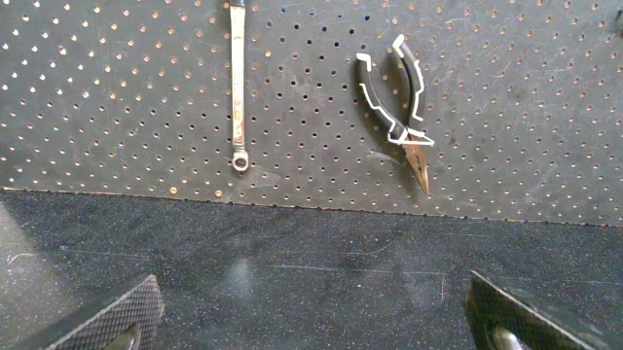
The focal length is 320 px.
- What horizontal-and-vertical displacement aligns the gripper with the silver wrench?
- Slide 2.8 inches left and 2.3 inches up.
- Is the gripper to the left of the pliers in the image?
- yes
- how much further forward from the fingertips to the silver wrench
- Still 9.9 inches.
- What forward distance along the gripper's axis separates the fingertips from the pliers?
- 9.8 inches.
